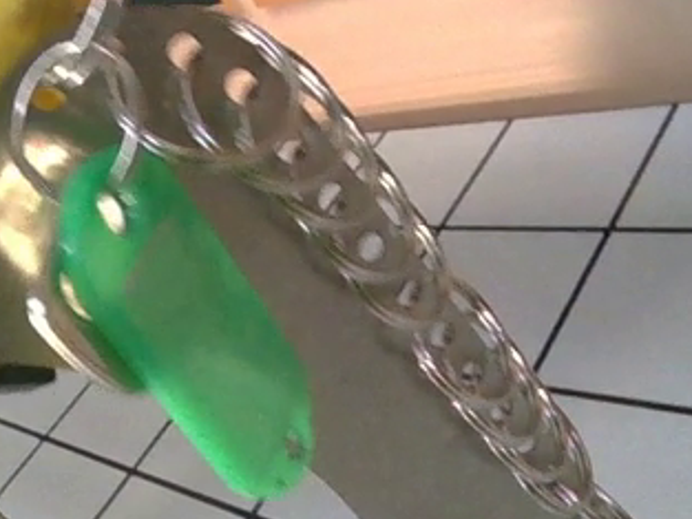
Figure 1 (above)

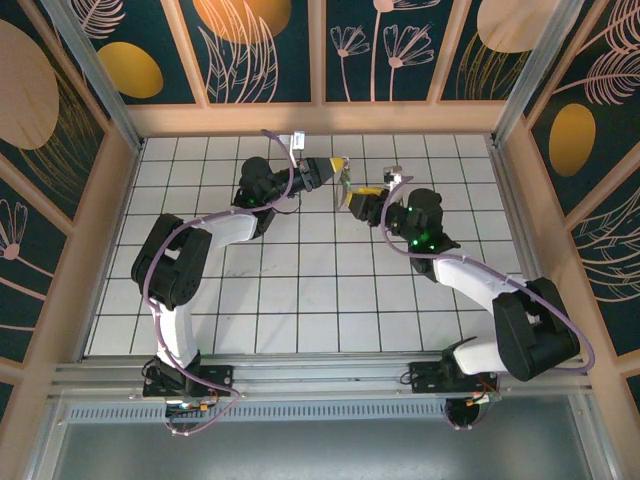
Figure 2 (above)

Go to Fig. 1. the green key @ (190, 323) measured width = 2 centimetres.
